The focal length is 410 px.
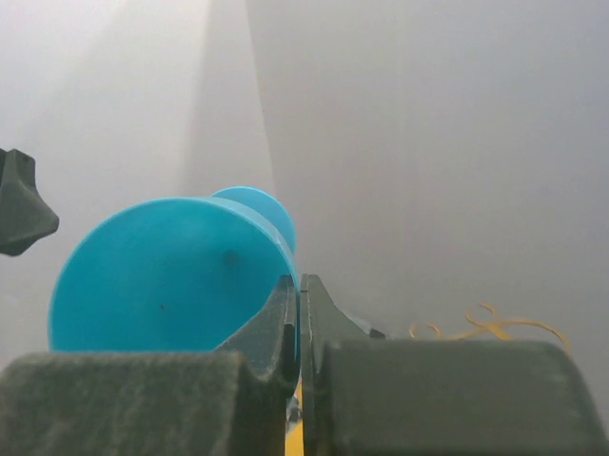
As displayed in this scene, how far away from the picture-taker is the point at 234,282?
0.157m

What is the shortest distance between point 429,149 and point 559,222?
23.2cm

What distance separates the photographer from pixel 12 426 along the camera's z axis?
0.100ft

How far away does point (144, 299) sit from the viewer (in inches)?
5.85

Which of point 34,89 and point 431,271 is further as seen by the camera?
point 431,271

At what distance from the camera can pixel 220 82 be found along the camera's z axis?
0.893 meters

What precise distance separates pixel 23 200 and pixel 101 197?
45.6 centimetres

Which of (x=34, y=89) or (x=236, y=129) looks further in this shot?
(x=236, y=129)

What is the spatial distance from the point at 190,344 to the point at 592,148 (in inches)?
23.11

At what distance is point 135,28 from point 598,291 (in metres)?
0.880

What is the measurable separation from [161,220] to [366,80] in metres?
0.687

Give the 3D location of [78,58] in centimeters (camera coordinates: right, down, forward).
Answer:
(-38.3, -28.8, 69.7)

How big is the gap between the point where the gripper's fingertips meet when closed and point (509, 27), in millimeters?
580

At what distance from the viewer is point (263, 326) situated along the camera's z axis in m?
0.094

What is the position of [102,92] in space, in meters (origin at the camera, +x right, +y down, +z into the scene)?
(-0.361, -0.242, 0.735)

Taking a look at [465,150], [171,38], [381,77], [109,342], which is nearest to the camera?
[109,342]

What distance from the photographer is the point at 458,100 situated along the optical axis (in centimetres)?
64.4

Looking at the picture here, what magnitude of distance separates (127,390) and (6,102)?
79.0 cm

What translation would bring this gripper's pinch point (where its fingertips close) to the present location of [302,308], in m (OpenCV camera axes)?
(0.007, 0.002, -0.040)

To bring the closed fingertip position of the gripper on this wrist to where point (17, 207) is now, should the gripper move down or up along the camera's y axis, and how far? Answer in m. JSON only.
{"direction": "up", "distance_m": 0.036}

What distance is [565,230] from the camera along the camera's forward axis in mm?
597

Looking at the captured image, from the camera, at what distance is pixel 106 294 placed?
14.0 centimetres

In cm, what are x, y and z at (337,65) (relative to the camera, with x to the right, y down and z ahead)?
(6.3, -31.1, 78.7)

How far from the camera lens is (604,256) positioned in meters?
0.573

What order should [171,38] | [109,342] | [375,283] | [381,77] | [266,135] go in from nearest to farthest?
1. [109,342]
2. [381,77]
3. [171,38]
4. [375,283]
5. [266,135]

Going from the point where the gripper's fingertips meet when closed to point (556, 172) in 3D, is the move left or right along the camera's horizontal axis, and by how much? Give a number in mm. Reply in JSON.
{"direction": "right", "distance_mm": 364}
